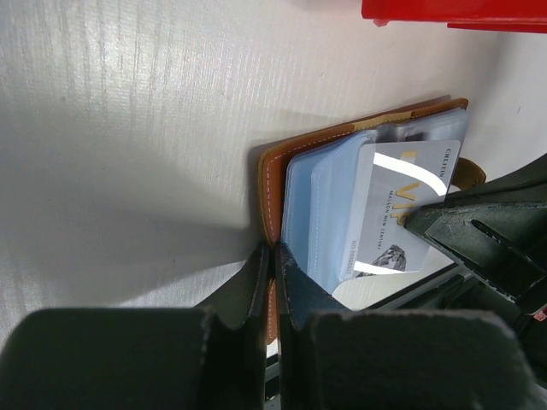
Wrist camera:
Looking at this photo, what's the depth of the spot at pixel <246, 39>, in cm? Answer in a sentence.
From the viewpoint of this photo, the spot at pixel <246, 39> is 10.0 cm away.
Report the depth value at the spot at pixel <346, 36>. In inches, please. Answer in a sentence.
Relative to the camera, the spot at pixel <346, 36> sits at a depth of 5.0 in.
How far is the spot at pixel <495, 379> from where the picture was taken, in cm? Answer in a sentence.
In this image, the depth of the spot at pixel <495, 379> is roughly 2.9 cm.
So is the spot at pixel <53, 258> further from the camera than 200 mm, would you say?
No.
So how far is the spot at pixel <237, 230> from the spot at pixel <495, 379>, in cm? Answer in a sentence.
In the real scene, the spot at pixel <237, 230> and the spot at pixel <495, 379> are separated by 10.8 cm, point to point.
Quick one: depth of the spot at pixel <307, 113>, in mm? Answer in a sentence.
In this image, the depth of the spot at pixel <307, 113> is roughly 130 mm.
